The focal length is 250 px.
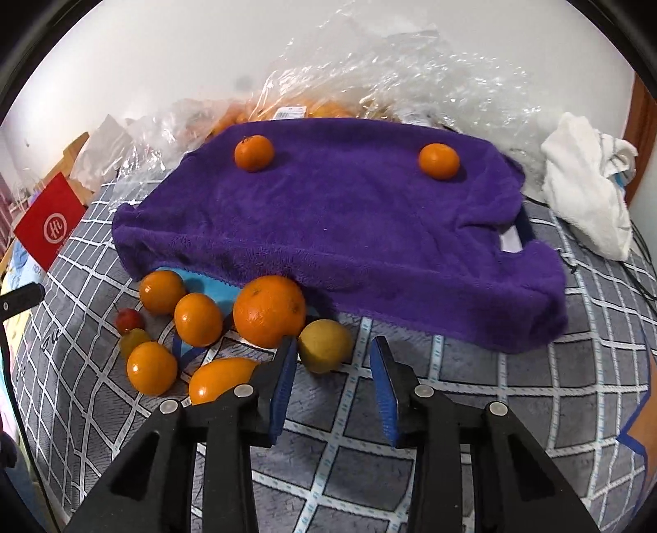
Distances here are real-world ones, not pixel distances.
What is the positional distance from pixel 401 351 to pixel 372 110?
11.57 inches

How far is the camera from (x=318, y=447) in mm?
102

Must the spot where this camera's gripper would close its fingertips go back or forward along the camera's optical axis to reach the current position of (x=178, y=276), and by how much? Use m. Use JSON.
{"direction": "forward", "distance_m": 0.024}

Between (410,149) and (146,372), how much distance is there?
0.974 ft

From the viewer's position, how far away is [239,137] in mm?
266

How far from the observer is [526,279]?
4.42 inches

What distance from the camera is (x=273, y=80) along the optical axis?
30.2 cm

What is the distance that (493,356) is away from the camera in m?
0.120

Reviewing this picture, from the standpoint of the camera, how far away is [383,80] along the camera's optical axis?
27.6 cm

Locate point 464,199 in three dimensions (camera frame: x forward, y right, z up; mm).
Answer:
(190, 113, 68)

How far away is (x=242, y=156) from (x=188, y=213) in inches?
3.37

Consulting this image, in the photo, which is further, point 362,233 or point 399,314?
point 362,233

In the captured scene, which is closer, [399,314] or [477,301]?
[477,301]

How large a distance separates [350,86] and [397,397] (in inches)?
15.46

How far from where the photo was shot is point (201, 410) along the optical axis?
67mm

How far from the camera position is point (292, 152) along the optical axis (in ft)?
0.863

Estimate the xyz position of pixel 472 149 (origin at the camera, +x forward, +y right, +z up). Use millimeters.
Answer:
(209, 145, 136)

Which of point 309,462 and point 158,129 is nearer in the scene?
point 309,462

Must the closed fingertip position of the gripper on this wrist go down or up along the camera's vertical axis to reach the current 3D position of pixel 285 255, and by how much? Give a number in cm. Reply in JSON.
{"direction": "up", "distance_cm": 4.9}

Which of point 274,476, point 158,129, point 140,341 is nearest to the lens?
point 274,476

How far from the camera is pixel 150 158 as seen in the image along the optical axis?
0.285 m

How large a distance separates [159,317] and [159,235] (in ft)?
0.200

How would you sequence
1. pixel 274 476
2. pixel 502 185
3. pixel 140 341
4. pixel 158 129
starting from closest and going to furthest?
pixel 274 476
pixel 140 341
pixel 502 185
pixel 158 129

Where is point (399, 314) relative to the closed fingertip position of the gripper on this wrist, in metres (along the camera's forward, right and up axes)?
(0.007, 0.035, 0.017)

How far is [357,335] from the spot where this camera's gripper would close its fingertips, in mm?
16

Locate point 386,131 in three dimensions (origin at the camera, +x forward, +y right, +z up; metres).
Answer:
(0.237, 0.058, 0.160)

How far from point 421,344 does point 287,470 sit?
0.321 ft
